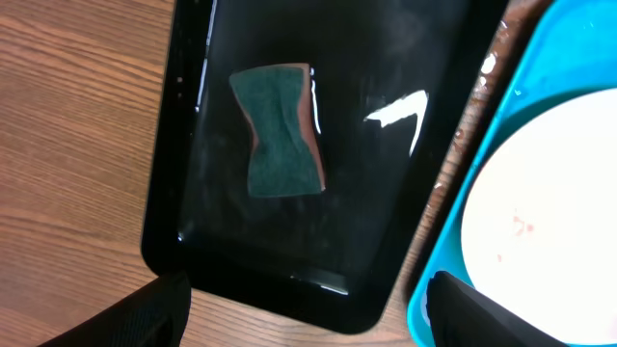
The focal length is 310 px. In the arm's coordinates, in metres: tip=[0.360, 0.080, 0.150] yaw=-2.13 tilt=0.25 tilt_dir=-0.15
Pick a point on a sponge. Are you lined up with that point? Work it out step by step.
Sponge: at (271, 88)
Spot straight below the gripper: (328, 173)
Gap right in the picture ≈ -0.037 m
Gap up in the picture ≈ 0.063 m
Picture right, in the arm's axes = (cos(yaw), sin(yaw)) = (cos(-2.13), sin(-2.13)) = (-0.531, -0.848)
Picture up, in the arm's axes = (-sin(yaw), cos(yaw)) = (0.848, -0.531)
Move = gap right · picture right + gap up · picture up = -0.037 · (-0.531, -0.848) + 0.063 · (0.848, -0.531) = (0.073, -0.002) m
Goal = tip + move = (0.360, 0.080) + (0.073, -0.002) = (0.433, 0.078) m
Distance to move = √(0.073² + (-0.002)²) = 0.073 m
Lined up (within 0.02 m)? 0.073 ≥ 0.02, so no
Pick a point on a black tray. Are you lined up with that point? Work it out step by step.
Black tray: at (299, 255)
Spot straight below the gripper: (328, 173)
Gap right in the picture ≈ -0.022 m
Gap up in the picture ≈ -0.072 m
Picture right, in the arm's axes = (cos(yaw), sin(yaw)) = (cos(-2.13), sin(-2.13)) = (-0.531, -0.848)
Picture up, in the arm's axes = (-sin(yaw), cos(yaw)) = (0.848, -0.531)
Move = gap right · picture right + gap up · picture up = -0.022 · (-0.531, -0.848) + (-0.072) · (0.848, -0.531) = (-0.049, 0.057) m
Goal = tip + move = (0.360, 0.080) + (-0.049, 0.057) = (0.311, 0.137) m
Distance to move = √((-0.049)² + 0.057²) = 0.075 m
Lined up (within 0.02 m)? 0.075 ≥ 0.02, so no
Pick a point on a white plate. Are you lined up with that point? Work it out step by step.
White plate: at (538, 231)
Spot straight below the gripper: (328, 173)
Gap right in the picture ≈ 0.161 m
Gap up in the picture ≈ -0.040 m
Picture right, in the arm's axes = (cos(yaw), sin(yaw)) = (cos(-2.13), sin(-2.13)) = (-0.531, -0.848)
Picture up, in the arm's axes = (-sin(yaw), cos(yaw)) = (0.848, -0.531)
Move = gap right · picture right + gap up · picture up = 0.161 · (-0.531, -0.848) + (-0.040) · (0.848, -0.531) = (-0.119, -0.115) m
Goal = tip + move = (0.360, 0.080) + (-0.119, -0.115) = (0.241, -0.035) m
Distance to move = √((-0.119)² + (-0.115)²) = 0.165 m
Lined up (within 0.02 m)? 0.165 ≥ 0.02, so no
